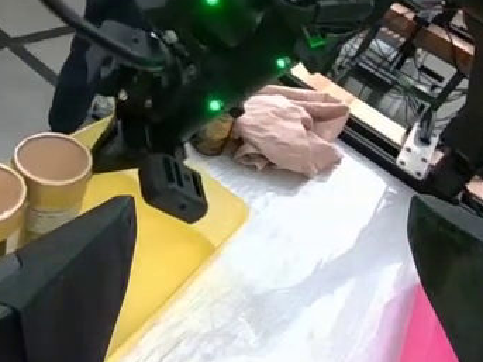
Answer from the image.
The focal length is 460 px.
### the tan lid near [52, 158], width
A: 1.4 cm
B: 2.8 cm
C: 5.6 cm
C: 5.6 cm

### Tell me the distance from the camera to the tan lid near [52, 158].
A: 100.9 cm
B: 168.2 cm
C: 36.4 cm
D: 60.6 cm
C: 36.4 cm

